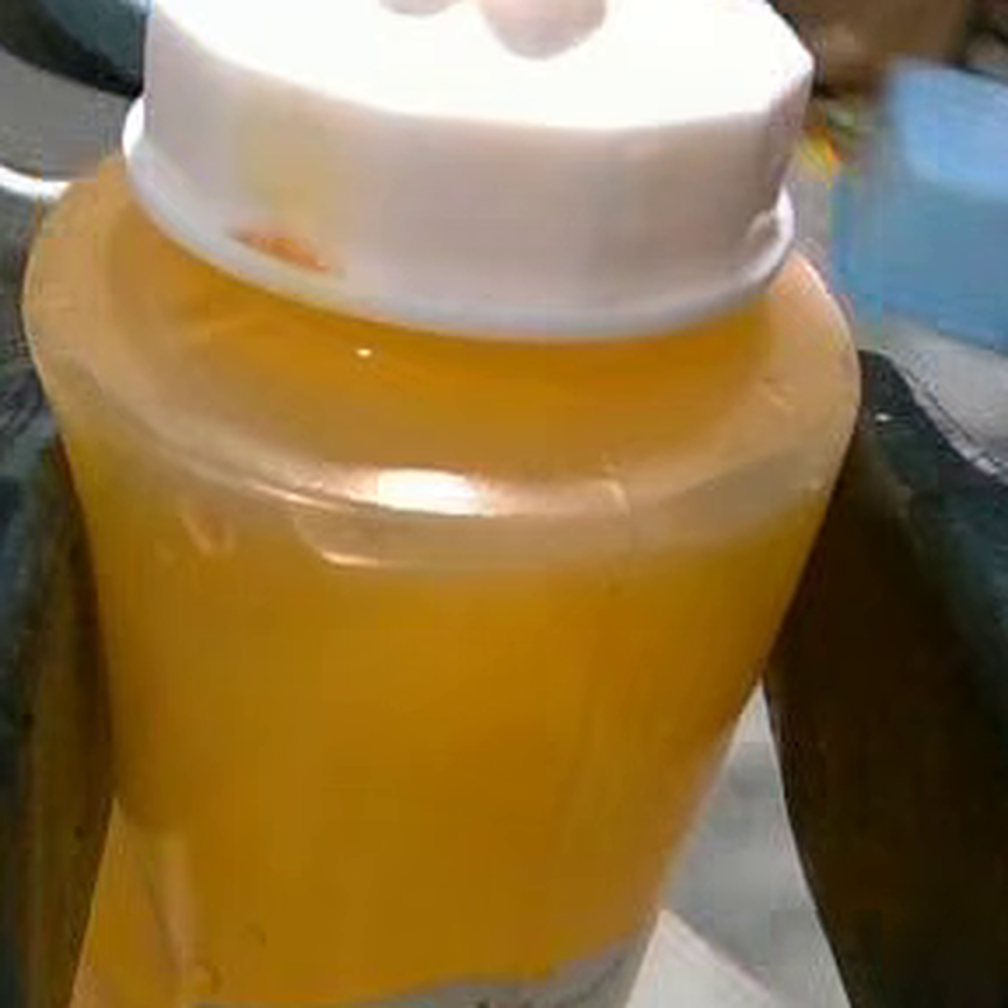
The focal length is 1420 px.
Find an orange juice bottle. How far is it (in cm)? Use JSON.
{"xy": [449, 376], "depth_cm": 6.7}
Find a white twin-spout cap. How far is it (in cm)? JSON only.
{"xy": [435, 106], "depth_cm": 6.2}
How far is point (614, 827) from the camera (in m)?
0.08
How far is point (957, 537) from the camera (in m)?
0.07
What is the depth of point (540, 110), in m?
0.06
